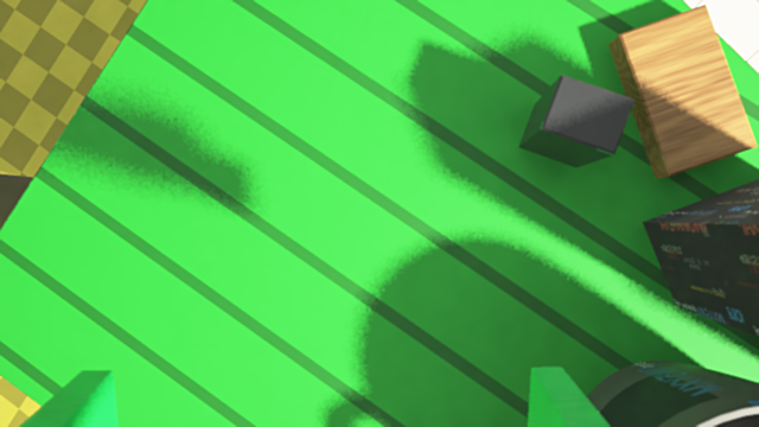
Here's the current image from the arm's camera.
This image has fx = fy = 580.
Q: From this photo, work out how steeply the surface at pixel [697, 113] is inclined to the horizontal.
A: ~0°
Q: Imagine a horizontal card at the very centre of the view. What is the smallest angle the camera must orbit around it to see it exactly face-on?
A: ~5°
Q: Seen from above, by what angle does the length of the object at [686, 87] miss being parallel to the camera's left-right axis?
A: ~71°
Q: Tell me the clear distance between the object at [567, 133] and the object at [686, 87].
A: ~17 millimeters
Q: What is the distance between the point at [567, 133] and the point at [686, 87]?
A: ~69 millimeters
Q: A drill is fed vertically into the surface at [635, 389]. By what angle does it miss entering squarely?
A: ~83°
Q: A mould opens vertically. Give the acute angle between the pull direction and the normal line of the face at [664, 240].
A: ~90°
